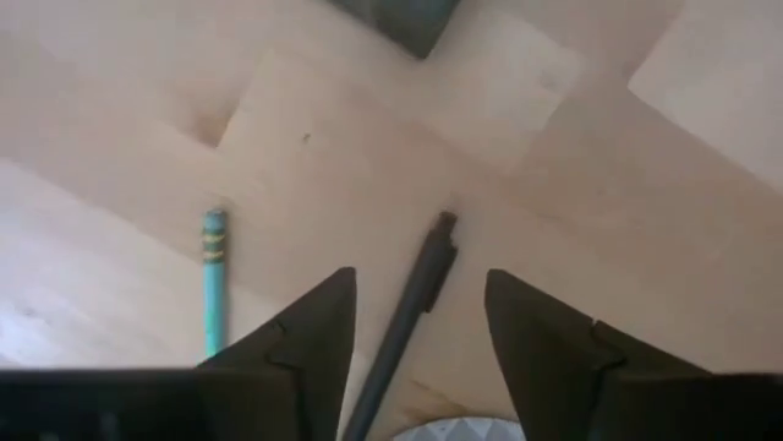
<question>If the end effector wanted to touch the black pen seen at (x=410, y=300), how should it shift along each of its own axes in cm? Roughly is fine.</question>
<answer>0 cm to the left / 3 cm down / 3 cm forward</answer>
